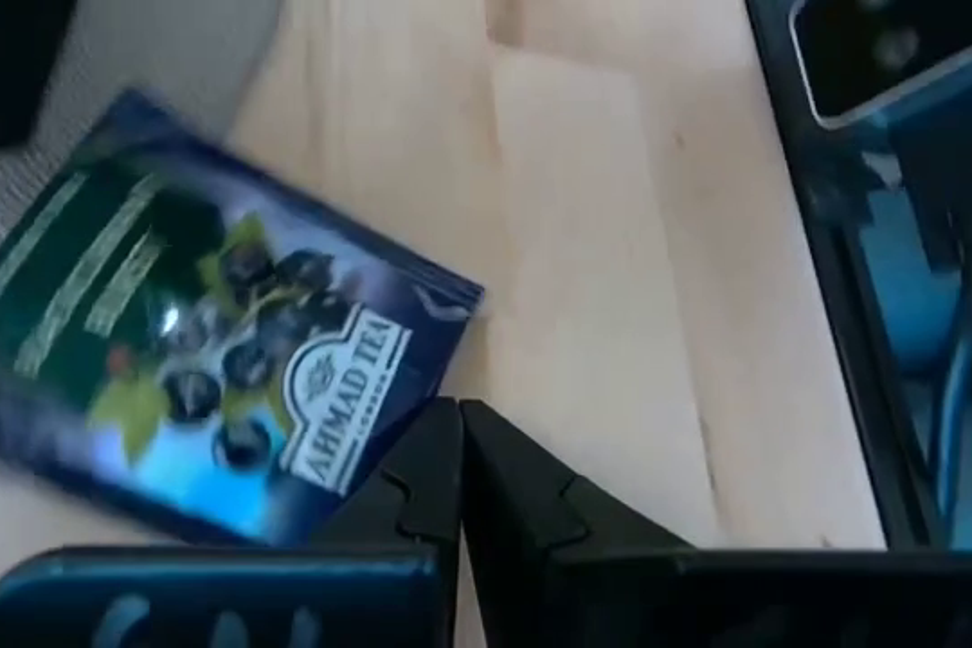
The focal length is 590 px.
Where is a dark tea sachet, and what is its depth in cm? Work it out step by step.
Pixel: (189, 348)
Edge pixels: (98, 500), (278, 182)
Apparent size = √((278 − 98)² + (500 − 182)²) = 365 px
Actual size ≈ 6.1 cm
Depth = focal length × actual size / apparent size = 590 × 6.1 / 365 = 9.9 cm
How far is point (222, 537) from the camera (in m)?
0.090
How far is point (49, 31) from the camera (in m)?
0.073
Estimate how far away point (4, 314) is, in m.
0.088
